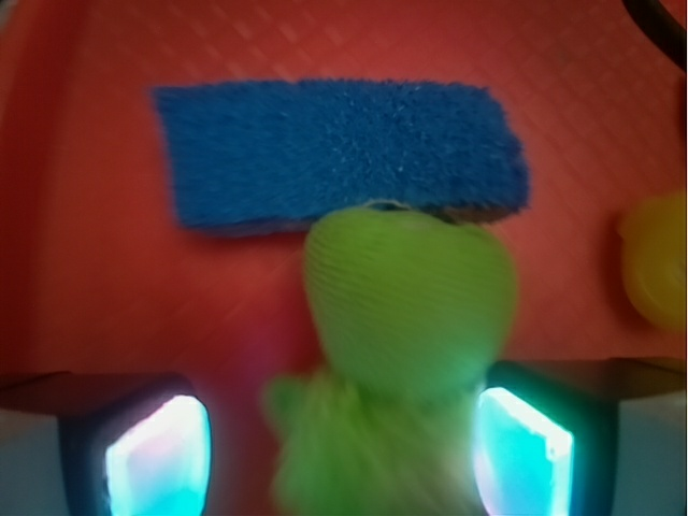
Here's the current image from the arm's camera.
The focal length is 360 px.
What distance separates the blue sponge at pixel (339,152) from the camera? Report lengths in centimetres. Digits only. 6.8
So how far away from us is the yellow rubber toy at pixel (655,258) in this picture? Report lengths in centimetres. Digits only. 7.3
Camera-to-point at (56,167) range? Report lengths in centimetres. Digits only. 8.5
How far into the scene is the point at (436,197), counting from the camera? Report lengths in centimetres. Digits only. 6.7
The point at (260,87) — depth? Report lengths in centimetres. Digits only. 7.0
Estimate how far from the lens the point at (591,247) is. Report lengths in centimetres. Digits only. 8.7
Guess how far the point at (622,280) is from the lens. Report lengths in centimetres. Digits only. 8.6
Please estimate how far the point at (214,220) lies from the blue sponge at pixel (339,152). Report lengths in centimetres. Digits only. 2.7
